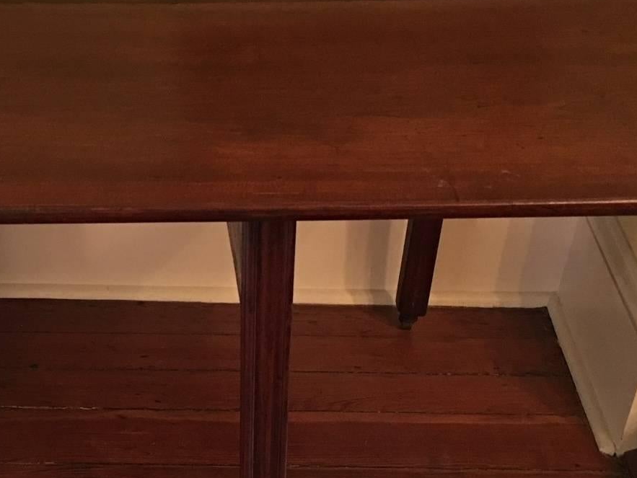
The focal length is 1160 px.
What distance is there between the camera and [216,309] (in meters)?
2.20

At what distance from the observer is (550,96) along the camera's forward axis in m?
1.25

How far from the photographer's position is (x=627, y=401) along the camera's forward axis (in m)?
1.90

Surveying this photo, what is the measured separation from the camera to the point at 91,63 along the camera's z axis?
126 cm

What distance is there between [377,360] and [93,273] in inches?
22.1

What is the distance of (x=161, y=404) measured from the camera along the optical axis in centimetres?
197

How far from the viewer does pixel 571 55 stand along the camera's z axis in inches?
52.1

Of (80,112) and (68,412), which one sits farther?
(68,412)

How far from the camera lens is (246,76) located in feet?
4.09

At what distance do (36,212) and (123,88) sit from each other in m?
0.23

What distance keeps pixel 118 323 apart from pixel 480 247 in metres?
0.69

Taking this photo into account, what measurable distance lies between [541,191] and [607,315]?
951mm

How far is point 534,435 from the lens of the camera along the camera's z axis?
1.98 m

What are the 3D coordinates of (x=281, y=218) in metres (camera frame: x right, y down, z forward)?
(-0.03, -0.02, 1.06)

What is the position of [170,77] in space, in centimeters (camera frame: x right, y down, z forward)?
(-16, -17, 124)

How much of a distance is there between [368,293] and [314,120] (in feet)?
3.57

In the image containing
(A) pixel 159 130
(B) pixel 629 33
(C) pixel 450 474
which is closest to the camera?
(A) pixel 159 130

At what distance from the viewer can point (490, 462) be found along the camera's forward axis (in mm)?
1919

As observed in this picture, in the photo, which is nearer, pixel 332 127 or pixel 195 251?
pixel 332 127

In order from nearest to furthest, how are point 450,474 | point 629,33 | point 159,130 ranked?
1. point 159,130
2. point 629,33
3. point 450,474

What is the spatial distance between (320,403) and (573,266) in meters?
0.54

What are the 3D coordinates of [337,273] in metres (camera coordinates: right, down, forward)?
(0.04, 0.07, 2.21)

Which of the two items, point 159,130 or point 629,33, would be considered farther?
point 629,33
